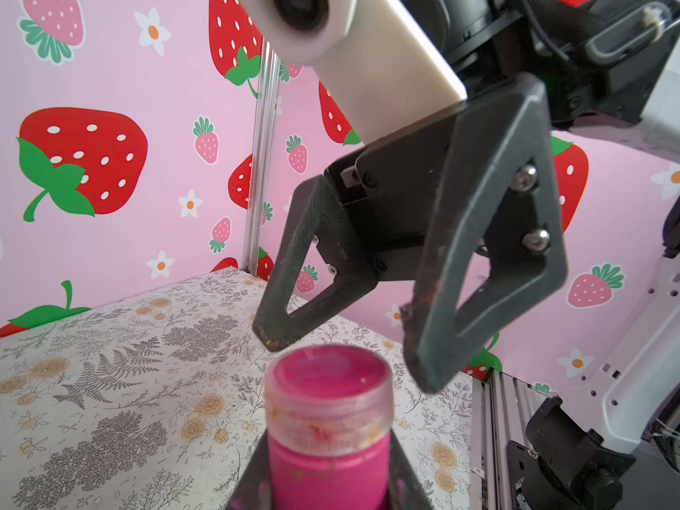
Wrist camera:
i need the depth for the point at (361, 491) 0.064 meters.
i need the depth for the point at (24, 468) 0.302 meters.
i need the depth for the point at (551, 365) 0.622 meters.
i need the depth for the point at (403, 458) 0.075 meters.
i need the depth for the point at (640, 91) 0.151 meters.
